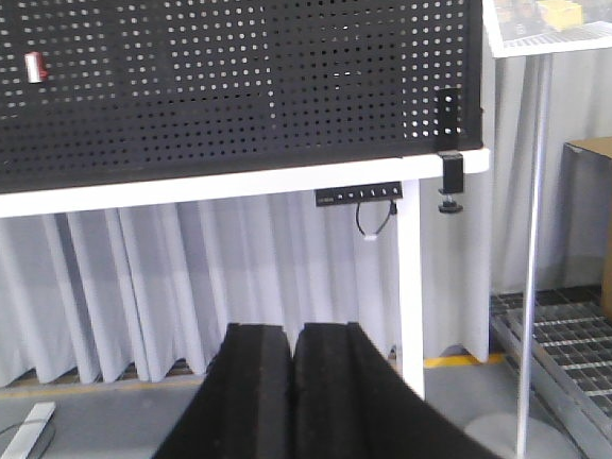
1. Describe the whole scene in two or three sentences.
A black perforated panel stands above a white horizontal frame, with pale grey pleated curtains hanging behind and below it. On the right, a thin pole holds up a tilted white panel, and there is a dark grating on the floor near a brown box. The dark fingers of a gripper reach into view from the bottom.
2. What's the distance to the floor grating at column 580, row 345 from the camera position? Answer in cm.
141.5 cm
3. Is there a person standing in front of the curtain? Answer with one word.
No
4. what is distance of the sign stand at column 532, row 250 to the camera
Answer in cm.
111.2 cm
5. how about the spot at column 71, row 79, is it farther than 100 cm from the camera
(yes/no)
no
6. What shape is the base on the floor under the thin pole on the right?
The base is round.
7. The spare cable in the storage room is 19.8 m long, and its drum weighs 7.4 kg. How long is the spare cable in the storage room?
19.8 m
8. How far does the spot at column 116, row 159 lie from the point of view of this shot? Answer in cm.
78.5 cm
